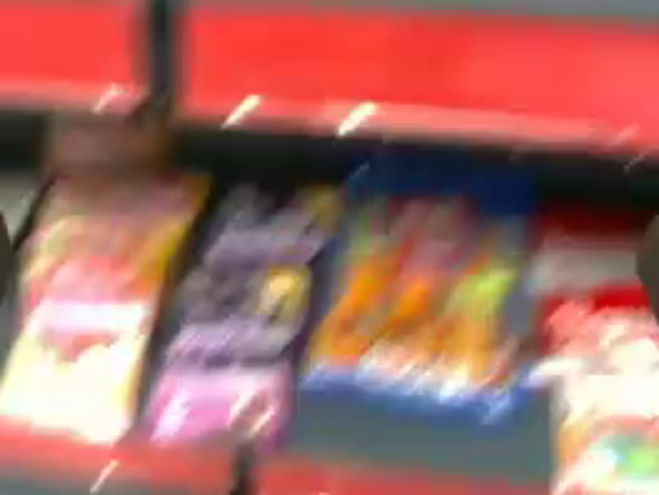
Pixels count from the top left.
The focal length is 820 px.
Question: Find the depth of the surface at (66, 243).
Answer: 68.7 cm

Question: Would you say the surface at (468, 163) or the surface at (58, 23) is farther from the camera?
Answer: The surface at (468, 163)

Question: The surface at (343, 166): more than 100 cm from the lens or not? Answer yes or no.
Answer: No

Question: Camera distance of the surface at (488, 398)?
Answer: 61.7 cm

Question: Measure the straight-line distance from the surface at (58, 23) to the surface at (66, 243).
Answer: 41.1 cm

